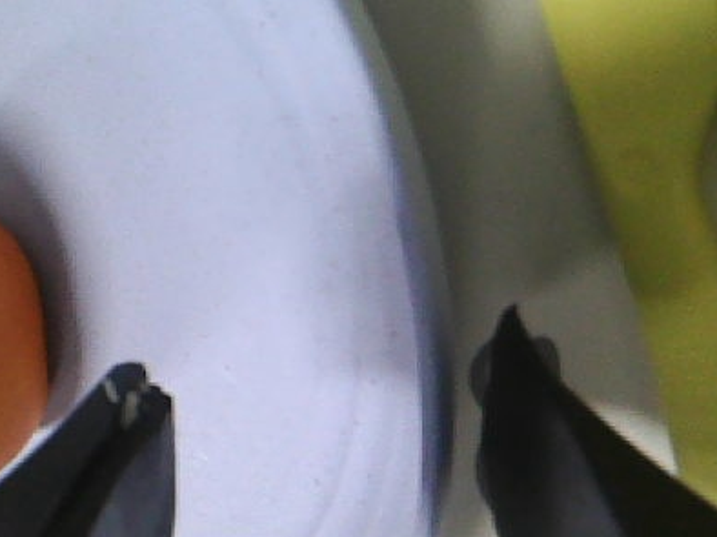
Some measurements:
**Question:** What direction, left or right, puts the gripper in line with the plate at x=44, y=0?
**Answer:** left

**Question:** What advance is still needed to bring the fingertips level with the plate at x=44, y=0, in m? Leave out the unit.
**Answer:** 0.096

